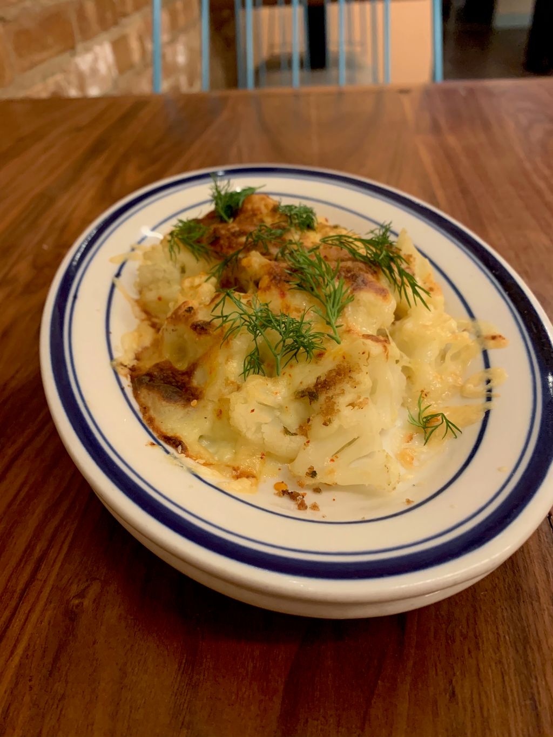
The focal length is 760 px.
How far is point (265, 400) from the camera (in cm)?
27.8
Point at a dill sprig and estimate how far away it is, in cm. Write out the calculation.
Pixel: (266, 332)
Opposite edges: (211, 310), (324, 349)
Size in pixels = sqrt((324 - 211)^2 + (349 - 310)^2) = 120 px
Physical size ≈ 4.5 cm
Distance from the camera = focal length * physical size / size in pixels = 760 * 4.5 / 120 = 28.5 cm
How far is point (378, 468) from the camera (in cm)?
26.7
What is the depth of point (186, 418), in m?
0.285
